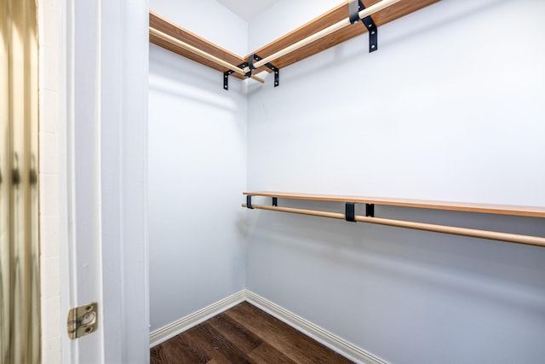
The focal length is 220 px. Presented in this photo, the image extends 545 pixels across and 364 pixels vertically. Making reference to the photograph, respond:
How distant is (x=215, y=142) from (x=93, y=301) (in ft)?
4.62

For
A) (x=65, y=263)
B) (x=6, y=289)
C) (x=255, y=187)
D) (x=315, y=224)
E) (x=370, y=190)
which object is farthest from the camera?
(x=255, y=187)

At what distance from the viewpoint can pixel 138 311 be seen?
1.59 feet

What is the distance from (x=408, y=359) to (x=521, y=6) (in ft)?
5.43

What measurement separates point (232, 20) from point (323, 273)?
2.03 meters

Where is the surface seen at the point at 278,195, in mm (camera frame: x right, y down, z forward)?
(35, 86, 1387)

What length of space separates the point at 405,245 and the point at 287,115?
1.11 meters

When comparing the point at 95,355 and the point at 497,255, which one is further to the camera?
the point at 497,255

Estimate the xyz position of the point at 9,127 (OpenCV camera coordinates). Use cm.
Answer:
(-72, -15, 60)

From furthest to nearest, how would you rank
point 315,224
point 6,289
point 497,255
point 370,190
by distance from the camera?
point 315,224, point 370,190, point 497,255, point 6,289

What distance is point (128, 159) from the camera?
1.50 feet

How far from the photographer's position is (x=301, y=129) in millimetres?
1539

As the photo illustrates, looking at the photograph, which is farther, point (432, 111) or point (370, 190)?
point (370, 190)

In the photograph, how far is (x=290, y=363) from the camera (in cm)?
129

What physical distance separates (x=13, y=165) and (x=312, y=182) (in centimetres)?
133

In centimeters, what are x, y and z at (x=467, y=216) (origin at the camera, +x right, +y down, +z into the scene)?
(85, 15, 96)

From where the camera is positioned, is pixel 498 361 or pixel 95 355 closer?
pixel 95 355

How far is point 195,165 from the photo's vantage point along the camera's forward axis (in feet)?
5.25

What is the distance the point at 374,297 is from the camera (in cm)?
124

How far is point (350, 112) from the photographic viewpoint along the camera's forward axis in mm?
1314

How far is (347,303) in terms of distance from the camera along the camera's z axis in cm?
134

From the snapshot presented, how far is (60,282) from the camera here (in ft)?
1.27

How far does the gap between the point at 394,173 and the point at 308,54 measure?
944 mm
